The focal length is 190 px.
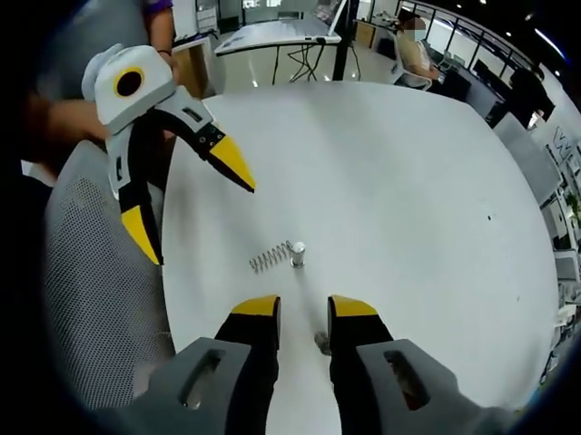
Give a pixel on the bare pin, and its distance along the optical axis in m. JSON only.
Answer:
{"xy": [297, 253], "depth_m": 0.167}

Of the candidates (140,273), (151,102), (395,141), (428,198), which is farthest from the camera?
(395,141)

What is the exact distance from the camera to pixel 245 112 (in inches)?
13.98

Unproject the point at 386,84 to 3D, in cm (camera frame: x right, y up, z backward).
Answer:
(28.6, 41.8, -47.3)

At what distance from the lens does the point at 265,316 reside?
8.2cm

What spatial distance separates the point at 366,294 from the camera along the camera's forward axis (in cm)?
20.2

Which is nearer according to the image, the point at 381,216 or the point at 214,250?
the point at 214,250

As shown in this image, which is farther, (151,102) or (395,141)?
(395,141)

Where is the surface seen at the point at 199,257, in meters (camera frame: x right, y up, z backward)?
(-0.125, -0.056, -0.216)

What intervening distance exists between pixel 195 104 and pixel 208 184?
0.146 meters

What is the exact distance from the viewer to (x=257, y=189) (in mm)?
264

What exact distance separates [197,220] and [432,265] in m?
0.336

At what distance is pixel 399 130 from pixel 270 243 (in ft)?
1.165

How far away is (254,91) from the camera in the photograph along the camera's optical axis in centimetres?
40.1

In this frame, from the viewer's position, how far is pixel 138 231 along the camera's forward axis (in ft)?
0.351

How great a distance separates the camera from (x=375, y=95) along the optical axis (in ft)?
1.382

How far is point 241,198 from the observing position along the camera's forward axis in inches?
10.14

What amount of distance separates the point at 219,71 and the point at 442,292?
2495mm
